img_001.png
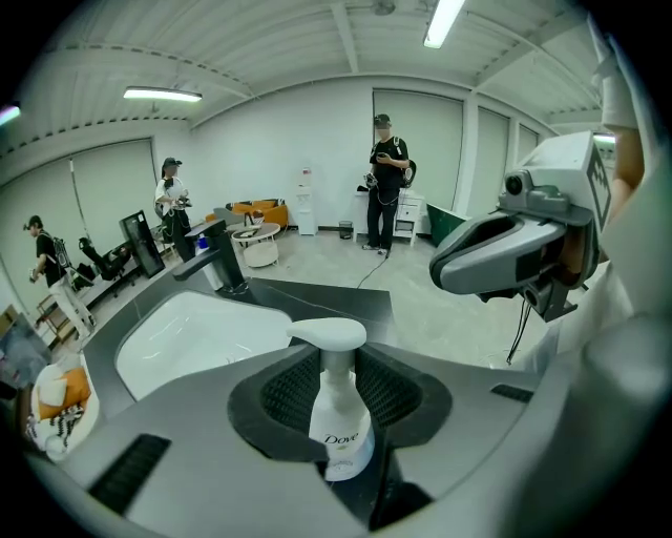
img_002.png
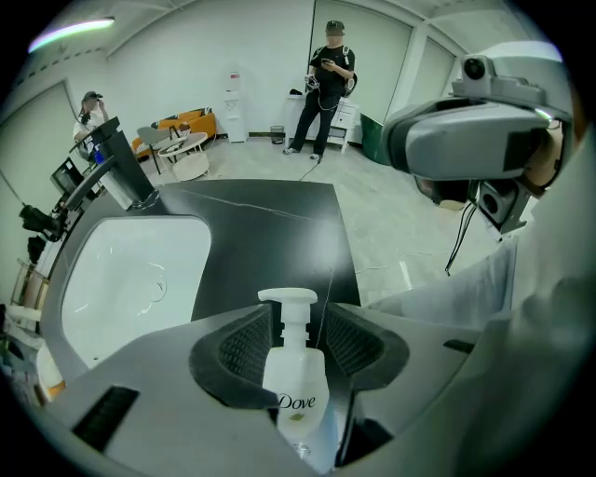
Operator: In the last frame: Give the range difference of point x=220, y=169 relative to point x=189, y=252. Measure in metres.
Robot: 1.51 meters more distance.
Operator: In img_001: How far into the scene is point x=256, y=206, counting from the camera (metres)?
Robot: Depth: 3.14 meters.
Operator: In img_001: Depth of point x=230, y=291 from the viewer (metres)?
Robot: Looks like 0.38 meters.
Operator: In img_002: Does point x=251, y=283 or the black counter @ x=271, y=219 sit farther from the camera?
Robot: I'd go with the black counter @ x=271, y=219.
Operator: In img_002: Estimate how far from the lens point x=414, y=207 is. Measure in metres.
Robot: Estimated at 1.56 meters.
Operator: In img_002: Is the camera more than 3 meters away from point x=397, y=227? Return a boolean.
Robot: false
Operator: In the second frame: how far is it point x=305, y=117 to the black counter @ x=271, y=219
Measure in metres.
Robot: Looks like 2.14 meters.
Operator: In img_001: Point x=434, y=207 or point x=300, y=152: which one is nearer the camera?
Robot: That's point x=434, y=207.
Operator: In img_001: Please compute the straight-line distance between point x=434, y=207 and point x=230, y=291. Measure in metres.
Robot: About 2.81 meters, straight-line.
